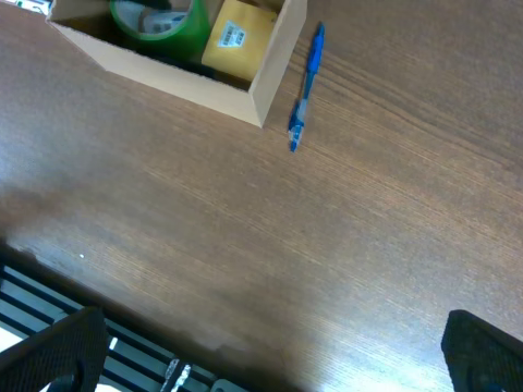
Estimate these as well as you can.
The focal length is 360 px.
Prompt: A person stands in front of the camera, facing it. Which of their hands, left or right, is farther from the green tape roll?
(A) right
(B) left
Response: B

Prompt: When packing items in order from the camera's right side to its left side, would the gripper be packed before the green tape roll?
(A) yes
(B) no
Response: A

